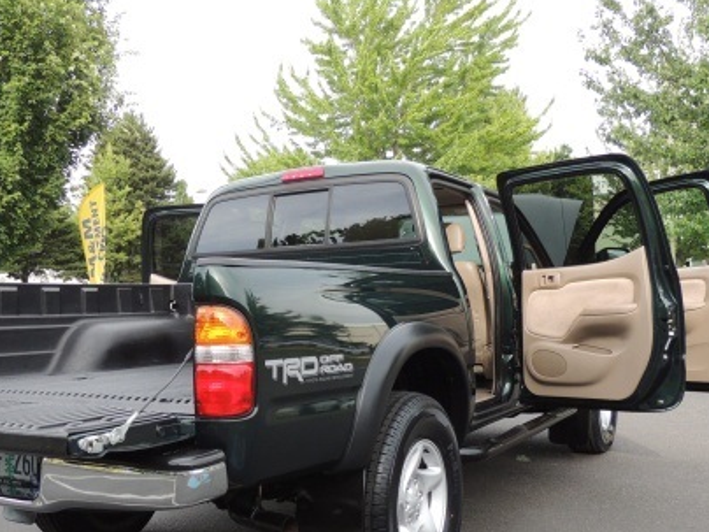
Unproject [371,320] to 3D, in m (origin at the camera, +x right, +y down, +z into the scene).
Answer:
(0.07, 0.22, 3.08)

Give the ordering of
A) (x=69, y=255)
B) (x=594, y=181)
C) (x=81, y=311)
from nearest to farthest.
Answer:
(x=81, y=311) < (x=594, y=181) < (x=69, y=255)

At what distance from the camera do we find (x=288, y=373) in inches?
100

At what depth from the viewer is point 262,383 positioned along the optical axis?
2420 mm

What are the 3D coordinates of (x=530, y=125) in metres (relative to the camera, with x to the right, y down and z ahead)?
(4.48, -3.60, 19.94)

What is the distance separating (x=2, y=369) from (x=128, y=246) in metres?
34.4

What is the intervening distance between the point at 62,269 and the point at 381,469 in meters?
39.0

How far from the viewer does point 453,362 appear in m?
3.73

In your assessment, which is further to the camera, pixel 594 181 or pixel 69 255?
pixel 69 255

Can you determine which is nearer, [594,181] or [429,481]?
[429,481]

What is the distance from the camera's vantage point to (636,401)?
4.28m

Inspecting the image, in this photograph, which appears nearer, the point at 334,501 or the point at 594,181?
the point at 334,501

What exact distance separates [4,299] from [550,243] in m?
3.79

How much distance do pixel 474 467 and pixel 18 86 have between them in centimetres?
845

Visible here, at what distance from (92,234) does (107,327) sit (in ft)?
39.0

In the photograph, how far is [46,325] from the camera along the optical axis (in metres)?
3.70

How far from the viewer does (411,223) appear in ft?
13.0

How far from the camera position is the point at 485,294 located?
4900 mm

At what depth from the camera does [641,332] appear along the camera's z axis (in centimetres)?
428

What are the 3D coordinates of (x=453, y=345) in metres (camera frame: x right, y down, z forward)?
(0.48, 0.38, 3.68)

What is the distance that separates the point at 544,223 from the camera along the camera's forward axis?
220 inches

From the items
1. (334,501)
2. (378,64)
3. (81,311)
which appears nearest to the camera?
(334,501)

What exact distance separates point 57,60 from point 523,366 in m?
8.90
